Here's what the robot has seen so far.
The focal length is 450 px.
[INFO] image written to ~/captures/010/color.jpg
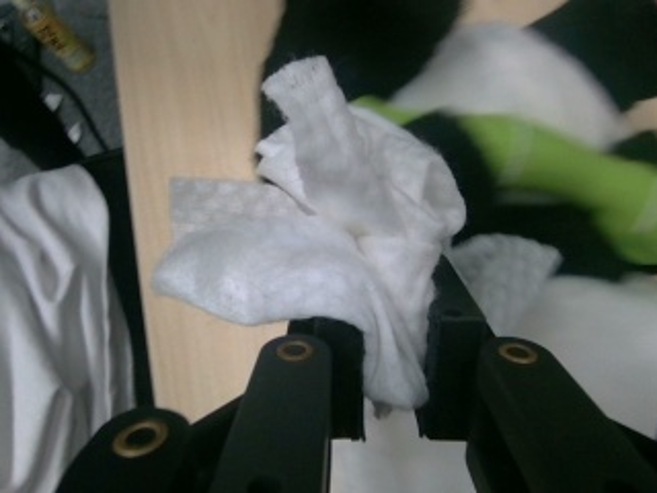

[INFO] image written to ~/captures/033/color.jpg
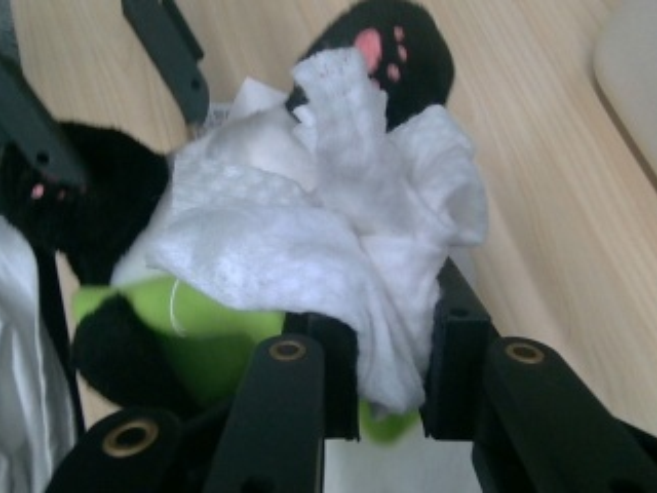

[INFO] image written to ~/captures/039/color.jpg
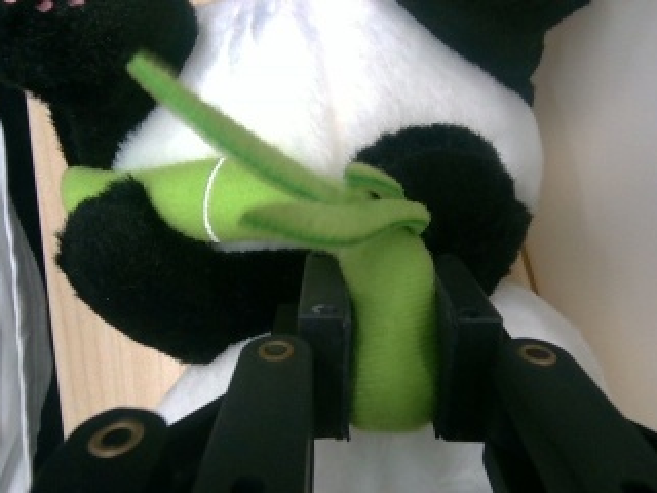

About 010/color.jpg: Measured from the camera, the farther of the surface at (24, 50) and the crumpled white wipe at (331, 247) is the surface at (24, 50).
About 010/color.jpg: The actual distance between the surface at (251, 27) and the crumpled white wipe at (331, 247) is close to 24.4 cm.
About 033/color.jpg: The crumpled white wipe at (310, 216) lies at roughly 8.6 cm from the camera.
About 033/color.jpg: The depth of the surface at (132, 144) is 14.8 cm.
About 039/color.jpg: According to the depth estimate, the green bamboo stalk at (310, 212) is 8.3 cm from the camera.
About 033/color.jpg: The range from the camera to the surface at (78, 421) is 31.5 cm.
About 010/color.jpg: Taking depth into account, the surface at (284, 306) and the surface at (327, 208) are 2.1 cm apart.
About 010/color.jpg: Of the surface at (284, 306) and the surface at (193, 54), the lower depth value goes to the surface at (284, 306).
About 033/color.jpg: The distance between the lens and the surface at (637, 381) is 21.5 cm.
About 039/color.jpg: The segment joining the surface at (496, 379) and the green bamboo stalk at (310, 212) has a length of 4.2 cm.
